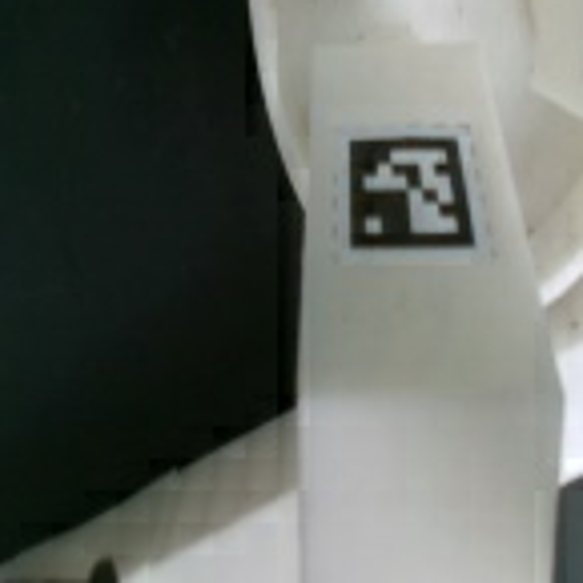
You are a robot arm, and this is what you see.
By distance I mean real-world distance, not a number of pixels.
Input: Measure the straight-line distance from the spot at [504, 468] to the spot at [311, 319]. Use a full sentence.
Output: In the real scene, the spot at [504, 468] and the spot at [311, 319] are separated by 28mm, point to point.
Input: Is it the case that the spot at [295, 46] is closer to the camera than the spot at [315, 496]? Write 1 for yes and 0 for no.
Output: 0
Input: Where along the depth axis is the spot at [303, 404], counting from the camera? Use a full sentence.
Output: The estimated depth of the spot at [303, 404] from the camera is 82mm.
